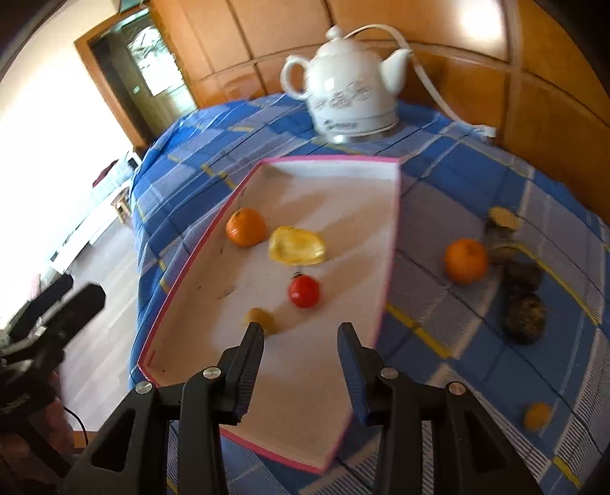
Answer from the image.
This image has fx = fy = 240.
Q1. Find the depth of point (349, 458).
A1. 4.7 inches

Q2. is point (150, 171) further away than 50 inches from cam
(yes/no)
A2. no

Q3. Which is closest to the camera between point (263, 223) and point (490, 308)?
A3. point (490, 308)

